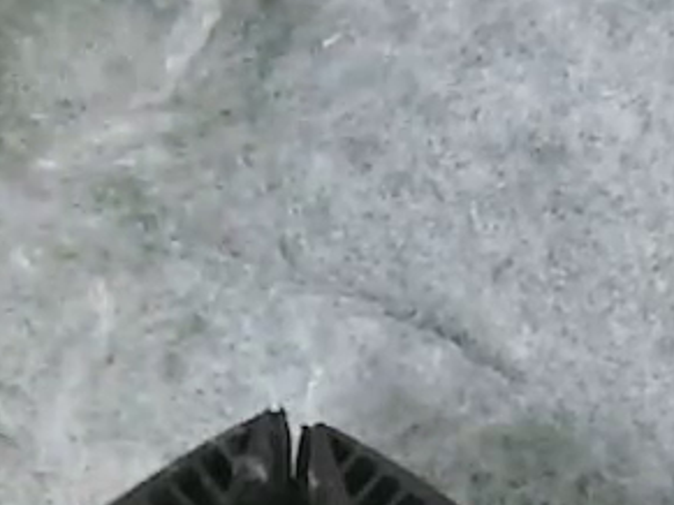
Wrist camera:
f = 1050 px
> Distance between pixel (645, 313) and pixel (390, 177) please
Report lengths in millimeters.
40 mm
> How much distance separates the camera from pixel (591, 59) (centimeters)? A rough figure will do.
15 cm
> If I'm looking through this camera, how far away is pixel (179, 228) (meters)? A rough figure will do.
0.15 m
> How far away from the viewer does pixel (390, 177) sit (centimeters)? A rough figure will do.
15 cm
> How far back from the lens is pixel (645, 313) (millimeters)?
140 mm
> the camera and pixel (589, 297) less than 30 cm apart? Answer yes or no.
Yes
